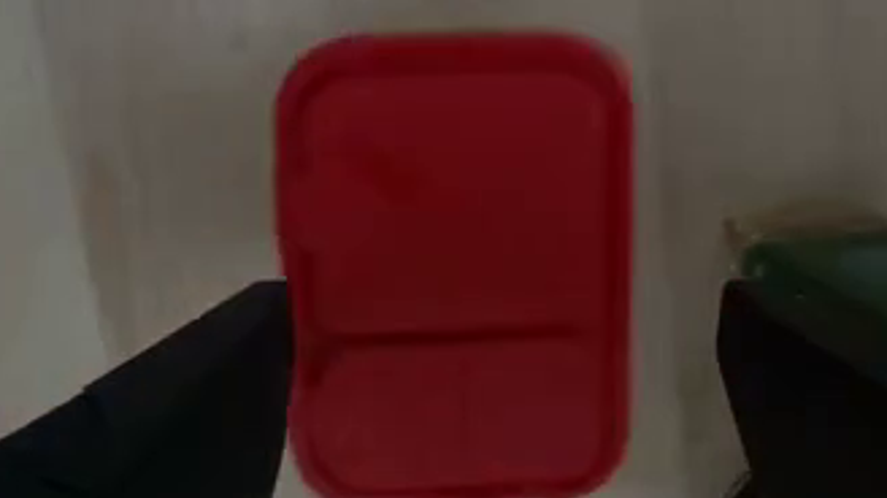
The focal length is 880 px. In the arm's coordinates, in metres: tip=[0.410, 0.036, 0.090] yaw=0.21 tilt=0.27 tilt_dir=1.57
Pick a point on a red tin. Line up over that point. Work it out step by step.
Red tin: pixel (458, 266)
Spot straight below the gripper: (502, 294)
Error right in the picture ≈ -0.005 m
Error up in the picture ≈ 0.004 m
Picture right, in the arm's axes = (cos(yaw), sin(yaw)) = (cos(0.21), sin(0.21)) = (0.978, 0.208)
Picture up, in the arm's axes = (-sin(yaw), cos(yaw)) = (-0.208, 0.978)
Move = error right * picture right + error up * picture up = -0.005 * (0.978, 0.208) + 0.004 * (-0.208, 0.978) = (-0.006, 0.003) m
New position = tip + move = (0.410, 0.036) + (-0.006, 0.003) = (0.404, 0.039) m
Length of the move = sqrt((-0.006)^2 + 0.003^2) = 0.007 m
Lined up before the move (within 0.02 m)? 0.007 < 0.02, so yes
